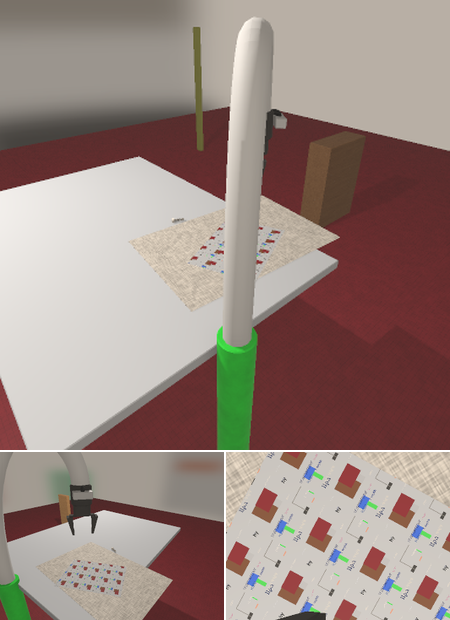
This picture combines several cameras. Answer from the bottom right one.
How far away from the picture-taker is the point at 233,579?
416 mm

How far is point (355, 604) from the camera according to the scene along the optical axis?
0.40m

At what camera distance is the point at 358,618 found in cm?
39.7

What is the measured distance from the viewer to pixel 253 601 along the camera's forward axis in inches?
16.33

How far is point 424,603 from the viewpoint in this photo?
38.3cm

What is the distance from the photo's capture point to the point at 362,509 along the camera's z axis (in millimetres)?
386

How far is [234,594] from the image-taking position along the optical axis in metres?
0.42
